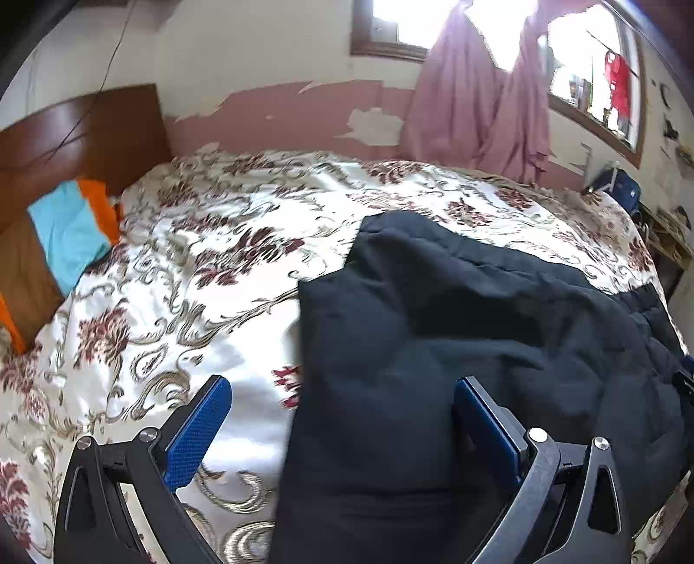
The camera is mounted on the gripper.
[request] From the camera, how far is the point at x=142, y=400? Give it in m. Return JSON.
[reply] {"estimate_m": 0.174}
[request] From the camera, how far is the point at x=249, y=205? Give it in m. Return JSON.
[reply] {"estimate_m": 0.599}
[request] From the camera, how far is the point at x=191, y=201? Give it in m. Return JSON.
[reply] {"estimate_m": 0.677}
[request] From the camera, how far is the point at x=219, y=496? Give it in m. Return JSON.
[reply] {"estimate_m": 0.113}
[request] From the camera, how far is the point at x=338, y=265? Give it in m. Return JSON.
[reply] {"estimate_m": 0.293}
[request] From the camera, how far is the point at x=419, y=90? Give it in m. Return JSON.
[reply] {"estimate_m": 0.801}
